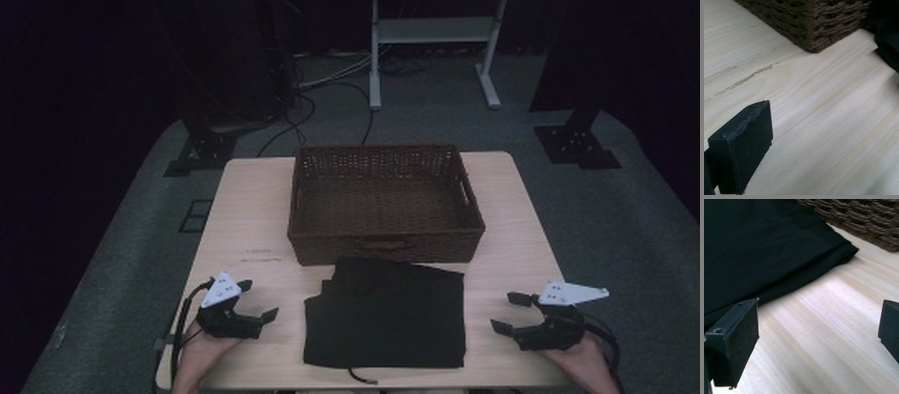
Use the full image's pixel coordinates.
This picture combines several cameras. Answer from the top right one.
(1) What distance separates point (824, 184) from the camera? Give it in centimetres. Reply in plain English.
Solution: Relative to the camera, point (824, 184) sits at a depth of 11.9 centimetres.
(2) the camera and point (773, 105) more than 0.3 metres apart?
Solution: no
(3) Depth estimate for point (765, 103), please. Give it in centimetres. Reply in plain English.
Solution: The range from the camera to point (765, 103) is 9.5 centimetres.
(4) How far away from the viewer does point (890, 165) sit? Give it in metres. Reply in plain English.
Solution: Point (890, 165) has a depth from the camera of 0.119 metres.
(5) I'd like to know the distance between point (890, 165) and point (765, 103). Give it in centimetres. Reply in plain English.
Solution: Point (765, 103) lies at a distance from point (890, 165) of about 9.8 centimetres.
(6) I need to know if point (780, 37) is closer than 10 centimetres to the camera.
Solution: no
